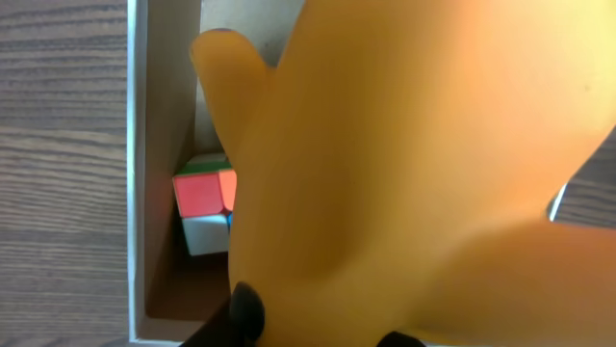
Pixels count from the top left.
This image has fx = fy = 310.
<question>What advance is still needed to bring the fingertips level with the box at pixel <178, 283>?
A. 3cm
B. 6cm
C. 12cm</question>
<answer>B. 6cm</answer>
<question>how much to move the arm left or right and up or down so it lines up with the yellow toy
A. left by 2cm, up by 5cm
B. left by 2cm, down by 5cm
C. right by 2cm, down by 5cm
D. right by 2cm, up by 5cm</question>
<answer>D. right by 2cm, up by 5cm</answer>
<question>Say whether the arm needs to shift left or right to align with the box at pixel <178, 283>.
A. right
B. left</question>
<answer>B. left</answer>
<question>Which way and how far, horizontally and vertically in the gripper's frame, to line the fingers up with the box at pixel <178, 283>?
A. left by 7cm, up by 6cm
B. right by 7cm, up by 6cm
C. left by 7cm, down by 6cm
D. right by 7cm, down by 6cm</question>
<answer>C. left by 7cm, down by 6cm</answer>
